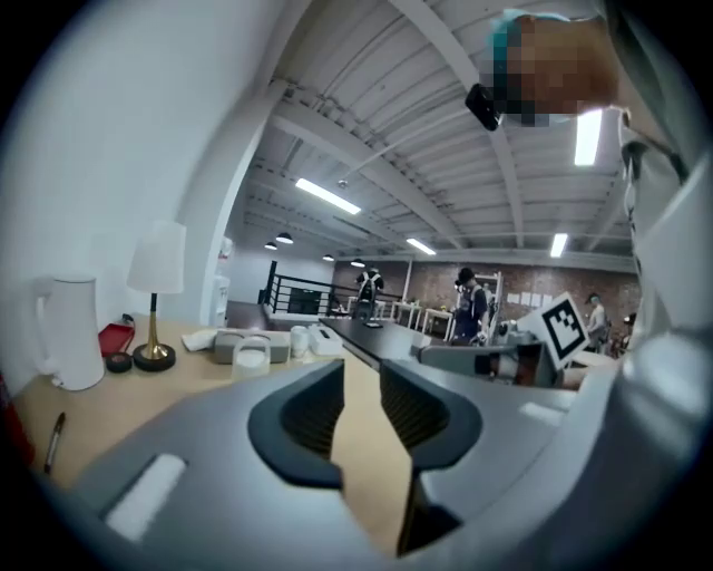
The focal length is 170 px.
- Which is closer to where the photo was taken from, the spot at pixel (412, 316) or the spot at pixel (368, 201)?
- The spot at pixel (368, 201).
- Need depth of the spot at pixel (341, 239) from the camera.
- 5.32 m.
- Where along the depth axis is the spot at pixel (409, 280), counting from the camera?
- 5.37 m.
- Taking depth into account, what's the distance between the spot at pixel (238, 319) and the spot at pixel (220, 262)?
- 1.61 m.
